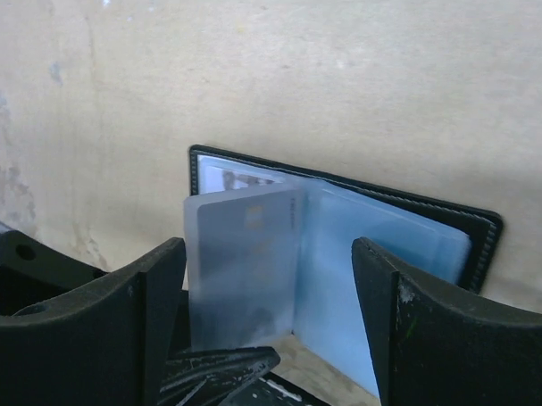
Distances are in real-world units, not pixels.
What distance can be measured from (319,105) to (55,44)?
212 mm

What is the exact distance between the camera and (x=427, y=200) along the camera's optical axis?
0.147 m

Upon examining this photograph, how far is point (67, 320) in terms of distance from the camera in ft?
0.214

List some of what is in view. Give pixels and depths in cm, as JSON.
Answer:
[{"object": "grey credit card", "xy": [243, 266], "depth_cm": 16.1}]

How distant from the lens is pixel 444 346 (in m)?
0.072

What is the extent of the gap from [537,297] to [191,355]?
14.1cm

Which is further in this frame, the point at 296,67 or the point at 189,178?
the point at 189,178

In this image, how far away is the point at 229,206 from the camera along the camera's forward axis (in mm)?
149

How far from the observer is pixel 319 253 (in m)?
0.172

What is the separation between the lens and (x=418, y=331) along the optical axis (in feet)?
0.277

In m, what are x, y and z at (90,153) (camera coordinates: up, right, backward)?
(0.038, -0.141, -0.272)

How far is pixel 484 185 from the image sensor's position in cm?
13.4

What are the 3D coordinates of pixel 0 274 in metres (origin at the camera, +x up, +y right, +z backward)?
(-0.027, -0.103, -0.131)

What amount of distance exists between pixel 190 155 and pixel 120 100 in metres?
0.068

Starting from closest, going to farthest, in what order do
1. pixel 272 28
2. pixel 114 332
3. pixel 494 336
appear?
1. pixel 494 336
2. pixel 114 332
3. pixel 272 28

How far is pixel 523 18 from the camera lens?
0.373 ft

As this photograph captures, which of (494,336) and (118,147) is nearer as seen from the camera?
(494,336)

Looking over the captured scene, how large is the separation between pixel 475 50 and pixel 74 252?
0.359 metres
